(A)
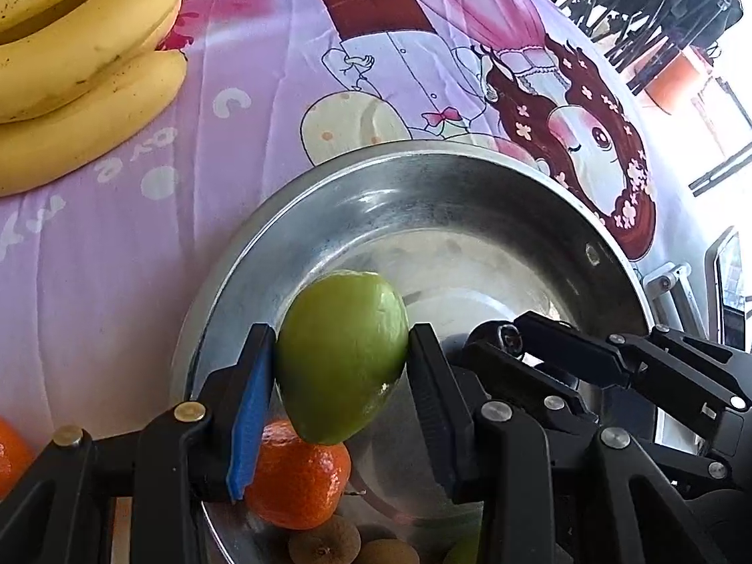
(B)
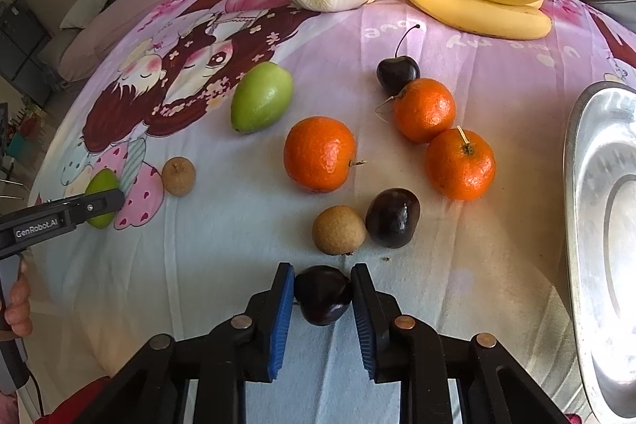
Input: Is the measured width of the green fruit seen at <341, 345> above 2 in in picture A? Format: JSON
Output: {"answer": false}
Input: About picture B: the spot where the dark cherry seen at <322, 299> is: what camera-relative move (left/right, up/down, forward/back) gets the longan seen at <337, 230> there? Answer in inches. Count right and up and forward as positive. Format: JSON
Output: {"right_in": -0.3, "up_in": -1.1, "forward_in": -0.4}
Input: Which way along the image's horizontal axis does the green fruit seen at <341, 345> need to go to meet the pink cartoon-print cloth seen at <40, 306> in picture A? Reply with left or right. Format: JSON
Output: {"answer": "left"}
